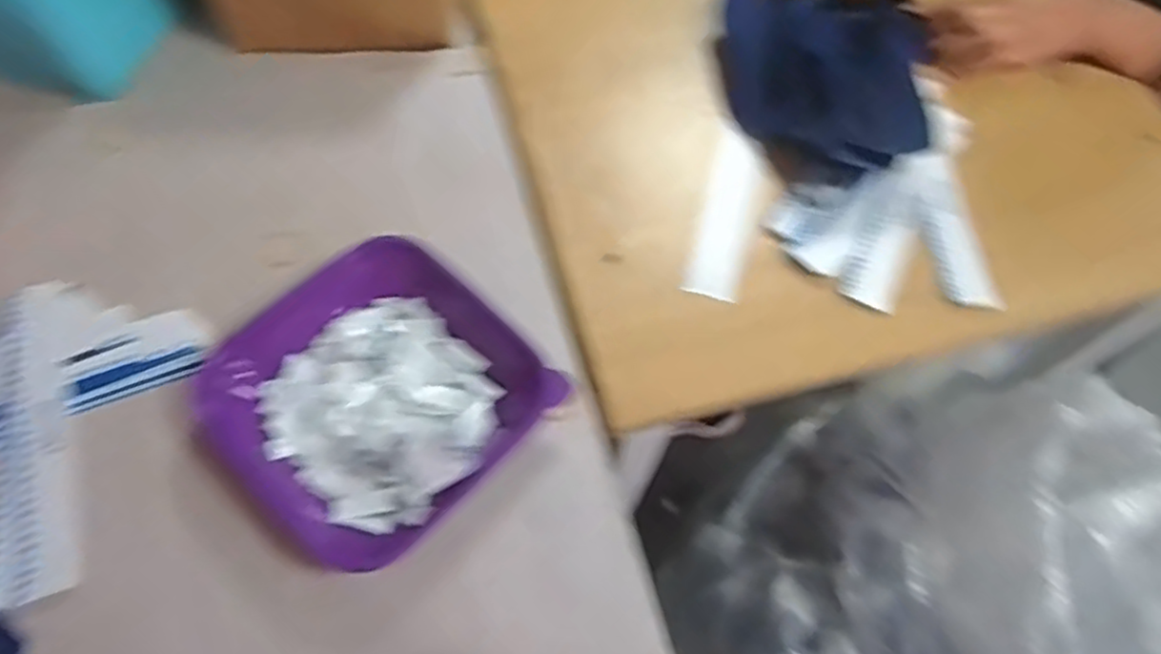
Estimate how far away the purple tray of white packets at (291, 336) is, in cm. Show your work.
Edge pixels: (257, 500), (473, 291)
True size ~ 19.8 cm
Size in pixels = sqrt((473 - 257)**2 + (500 - 291)**2) = 301 px
Focal length ~ 730 px
Distance = focal length * true size / size in pixels = 730 * 19.8 / 301 = 48.0 cm
